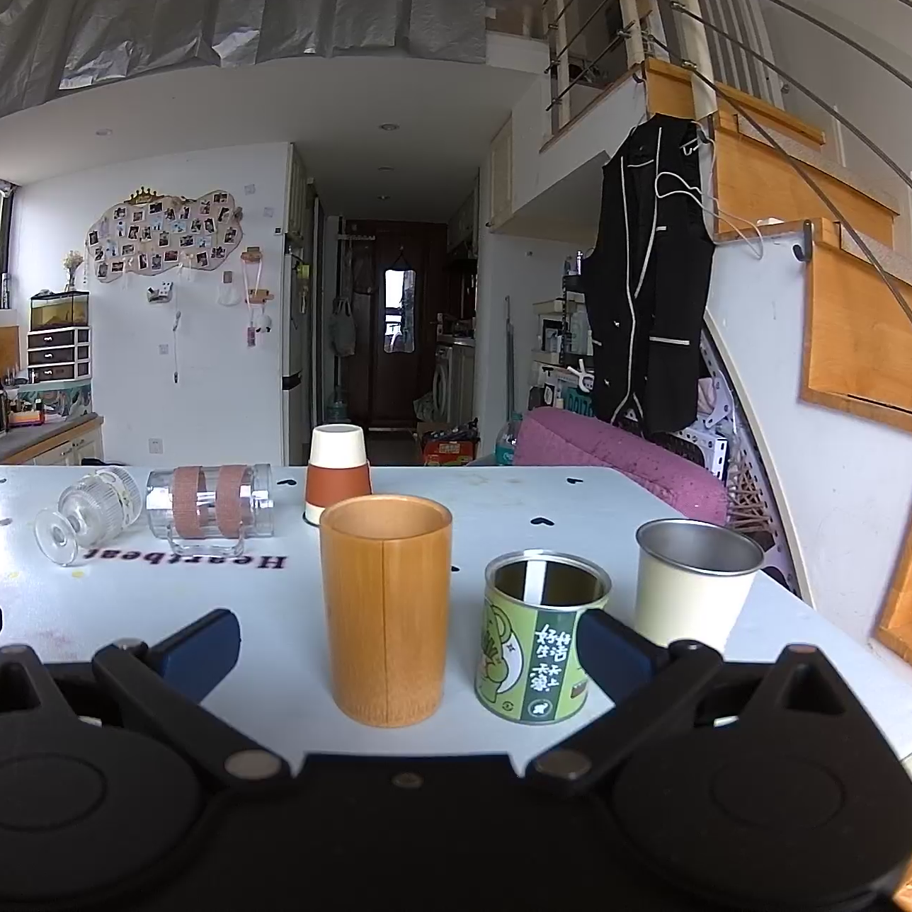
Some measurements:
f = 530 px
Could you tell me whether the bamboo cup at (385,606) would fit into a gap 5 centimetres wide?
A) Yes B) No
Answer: B) No
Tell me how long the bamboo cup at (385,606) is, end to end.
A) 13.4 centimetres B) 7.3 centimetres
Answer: A) 13.4 centimetres
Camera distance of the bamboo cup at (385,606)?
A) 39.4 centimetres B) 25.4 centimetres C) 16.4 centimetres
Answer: B) 25.4 centimetres
